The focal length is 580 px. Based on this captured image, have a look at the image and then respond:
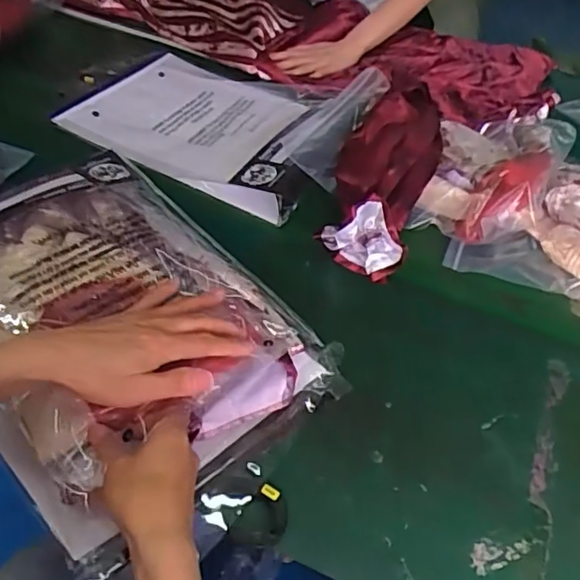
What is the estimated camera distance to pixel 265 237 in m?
0.782

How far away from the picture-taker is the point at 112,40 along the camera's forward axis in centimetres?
112.1

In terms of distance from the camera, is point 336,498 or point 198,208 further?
point 198,208

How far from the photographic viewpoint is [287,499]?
0.512 metres

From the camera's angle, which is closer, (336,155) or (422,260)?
(422,260)

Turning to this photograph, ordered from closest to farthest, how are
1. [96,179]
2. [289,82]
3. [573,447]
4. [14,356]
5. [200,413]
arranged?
[14,356], [200,413], [573,447], [96,179], [289,82]

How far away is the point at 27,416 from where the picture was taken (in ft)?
1.625

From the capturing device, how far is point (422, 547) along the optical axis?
1.644 feet

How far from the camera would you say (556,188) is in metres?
0.788

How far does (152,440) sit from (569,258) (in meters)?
0.580

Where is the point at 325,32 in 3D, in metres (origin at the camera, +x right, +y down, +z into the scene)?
(0.072, -0.520, 1.165)

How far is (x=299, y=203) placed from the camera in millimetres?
777

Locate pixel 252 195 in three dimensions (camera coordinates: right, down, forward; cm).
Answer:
(-5.0, -12.5, 76.4)

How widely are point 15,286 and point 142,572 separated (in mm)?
295

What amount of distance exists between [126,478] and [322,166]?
529mm

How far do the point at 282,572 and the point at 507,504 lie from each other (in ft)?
2.376

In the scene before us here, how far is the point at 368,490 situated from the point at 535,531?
0.153 meters

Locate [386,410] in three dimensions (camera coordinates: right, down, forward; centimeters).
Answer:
(9.9, 12.3, 59.0)

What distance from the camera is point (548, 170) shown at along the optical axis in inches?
31.25

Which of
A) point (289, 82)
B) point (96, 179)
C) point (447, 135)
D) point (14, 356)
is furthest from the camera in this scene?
point (289, 82)

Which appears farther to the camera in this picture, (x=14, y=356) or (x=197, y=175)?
(x=197, y=175)

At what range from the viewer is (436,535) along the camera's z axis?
510mm

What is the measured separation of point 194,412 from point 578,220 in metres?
0.553
